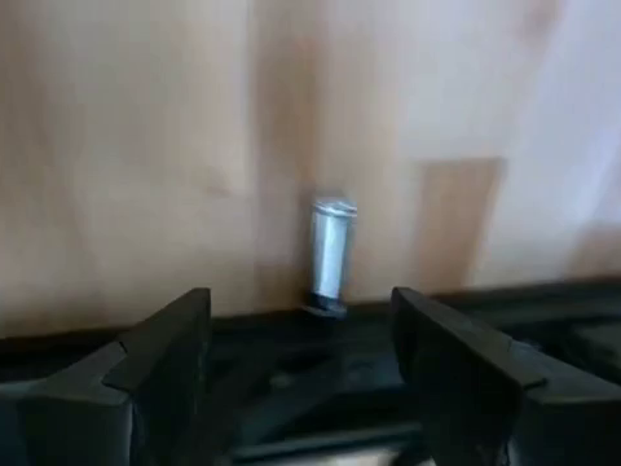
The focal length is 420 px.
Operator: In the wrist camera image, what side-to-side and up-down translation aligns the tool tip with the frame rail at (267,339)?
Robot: left by 0.7 cm, down by 3.1 cm
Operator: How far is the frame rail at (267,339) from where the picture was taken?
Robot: 14.9 cm
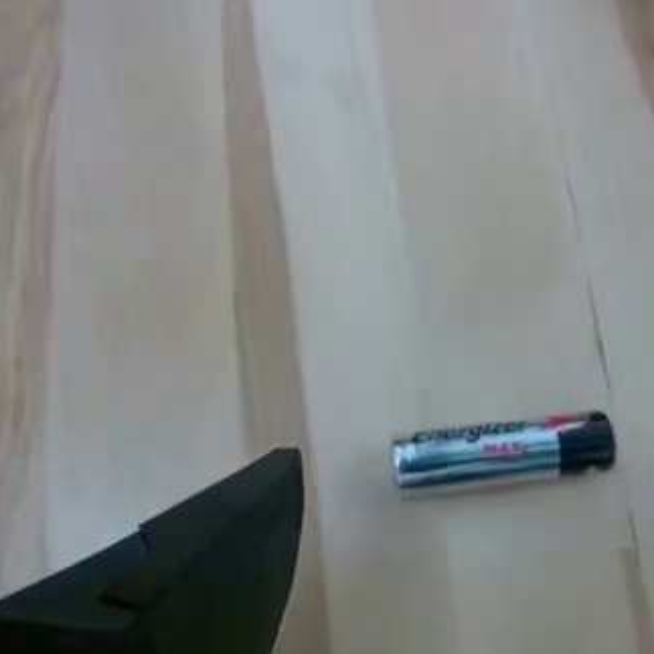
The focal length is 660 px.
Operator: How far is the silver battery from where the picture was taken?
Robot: 14.5 cm
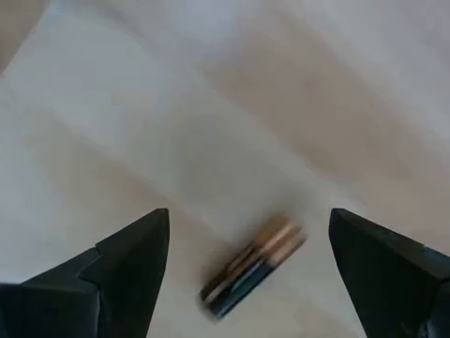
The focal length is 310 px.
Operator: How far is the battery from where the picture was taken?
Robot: 12.0 cm
